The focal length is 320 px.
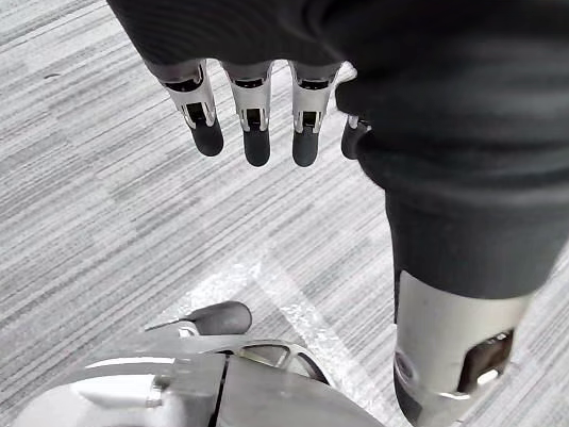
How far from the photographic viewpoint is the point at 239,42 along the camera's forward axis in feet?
0.275

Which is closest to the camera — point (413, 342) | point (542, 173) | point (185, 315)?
point (542, 173)

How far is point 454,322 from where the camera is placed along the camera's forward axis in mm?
73

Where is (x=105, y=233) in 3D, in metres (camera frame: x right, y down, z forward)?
(-0.290, 0.034, 0.527)

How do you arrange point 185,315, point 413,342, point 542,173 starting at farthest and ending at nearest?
point 185,315, point 413,342, point 542,173

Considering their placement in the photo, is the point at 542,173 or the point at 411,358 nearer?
the point at 542,173

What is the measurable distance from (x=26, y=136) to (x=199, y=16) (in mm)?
636

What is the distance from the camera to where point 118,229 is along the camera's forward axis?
53.1 centimetres

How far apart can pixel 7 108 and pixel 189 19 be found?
67.1 centimetres

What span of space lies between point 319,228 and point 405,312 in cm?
48.8

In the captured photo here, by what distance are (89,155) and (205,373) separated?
551 mm

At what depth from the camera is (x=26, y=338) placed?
47.5 cm

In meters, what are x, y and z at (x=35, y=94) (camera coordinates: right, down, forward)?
(-0.425, -0.202, 0.575)

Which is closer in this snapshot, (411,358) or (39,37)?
(411,358)

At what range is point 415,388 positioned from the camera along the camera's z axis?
89 mm

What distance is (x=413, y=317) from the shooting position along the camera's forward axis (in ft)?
0.265

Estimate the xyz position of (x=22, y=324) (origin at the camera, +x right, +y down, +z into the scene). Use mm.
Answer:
(-395, 168, 480)

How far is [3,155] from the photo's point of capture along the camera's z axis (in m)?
0.544

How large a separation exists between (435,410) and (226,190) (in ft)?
1.676

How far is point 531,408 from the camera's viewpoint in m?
0.525

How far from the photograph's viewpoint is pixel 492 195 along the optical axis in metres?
0.055

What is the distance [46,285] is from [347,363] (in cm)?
49.1
